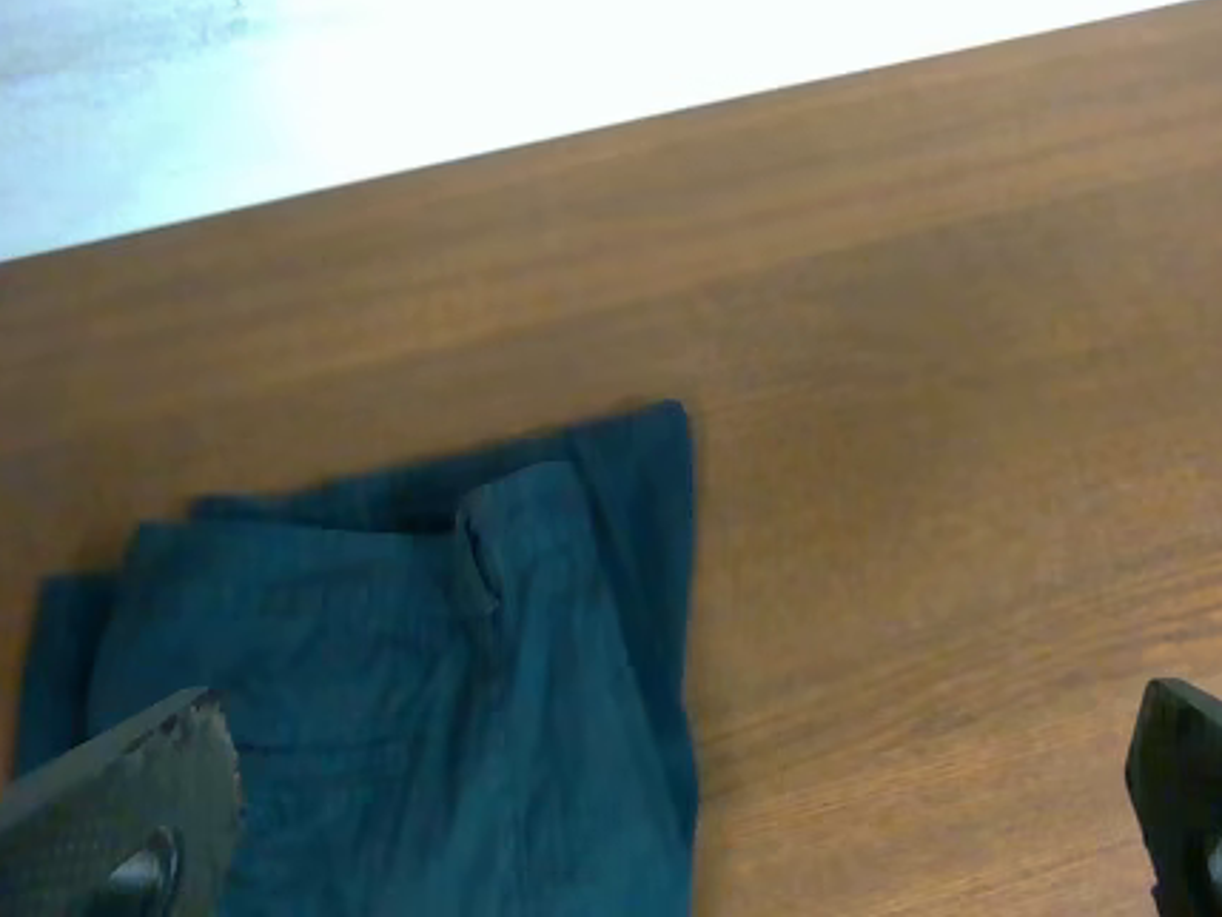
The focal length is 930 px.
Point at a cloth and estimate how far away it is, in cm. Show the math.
Location: (423, 613)
Endpoints: (31, 668), (683, 657)
Apparent size = √((683 − 31)² + (668 − 657)²) = 652 px
Actual size ≈ 30.9 cm
Distance from the camera = focal length × actual size ÷ apparent size = 930 × 30.9 ÷ 652 = 44.1 cm
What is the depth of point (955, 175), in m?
0.578
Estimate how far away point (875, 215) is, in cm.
56.4
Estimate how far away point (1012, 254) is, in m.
0.543
